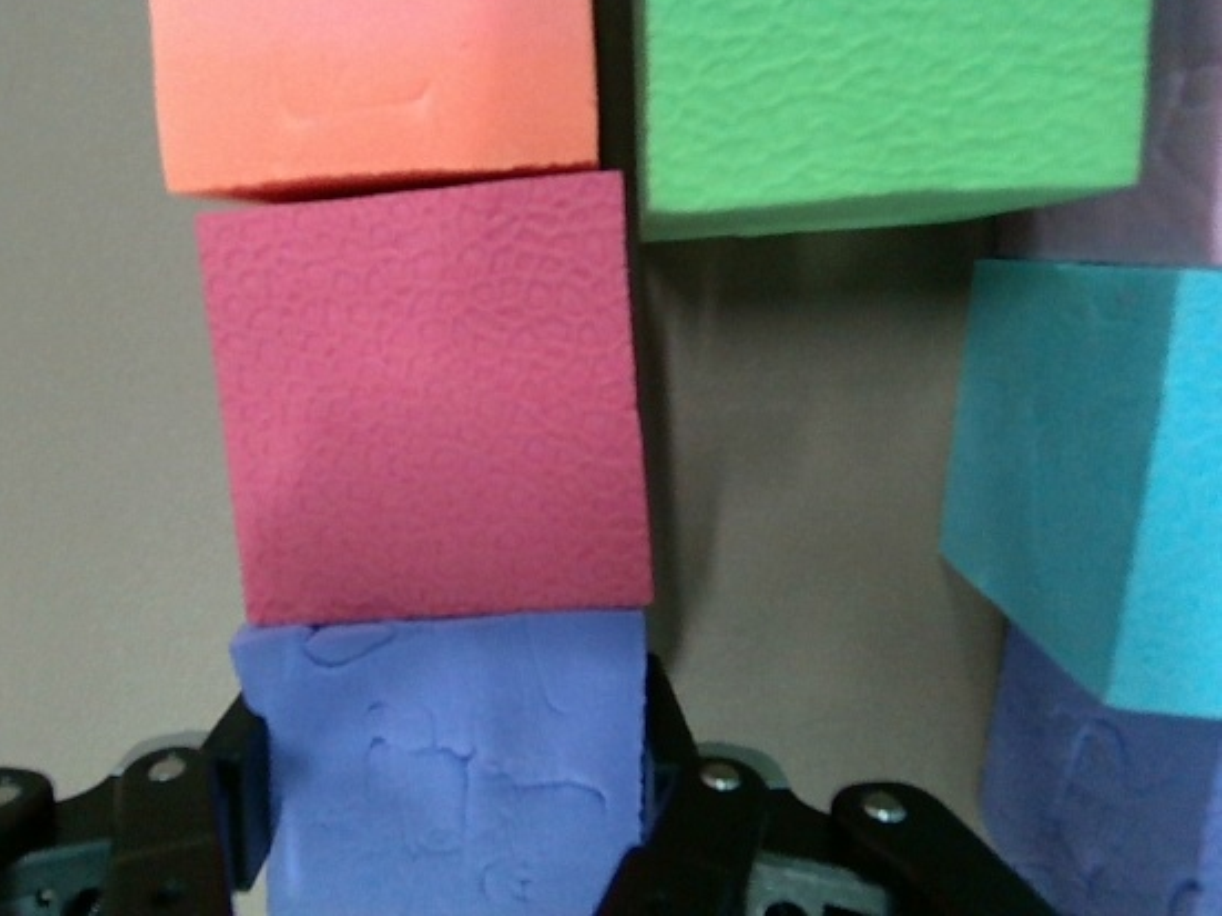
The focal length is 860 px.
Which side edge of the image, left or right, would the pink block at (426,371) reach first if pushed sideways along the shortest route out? Left.
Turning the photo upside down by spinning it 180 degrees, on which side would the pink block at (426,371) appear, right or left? Right.
